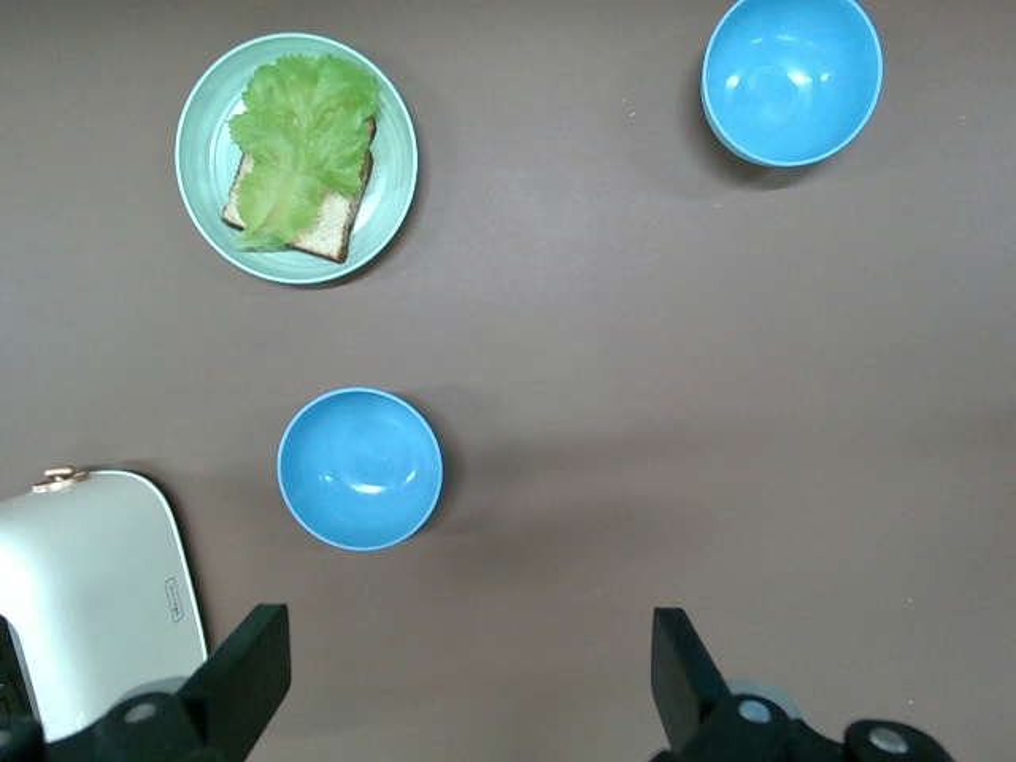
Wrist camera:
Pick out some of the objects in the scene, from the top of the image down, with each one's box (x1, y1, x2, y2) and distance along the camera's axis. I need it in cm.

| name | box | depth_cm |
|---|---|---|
| blue bowl | [702, 0, 883, 167] | 50.6 |
| light green plate | [175, 33, 419, 284] | 51.6 |
| green lettuce leaf | [229, 56, 379, 248] | 49.6 |
| bread slice | [222, 119, 376, 264] | 51.0 |
| blue bowl | [278, 387, 443, 551] | 53.7 |
| white toaster | [0, 467, 206, 741] | 43.4 |

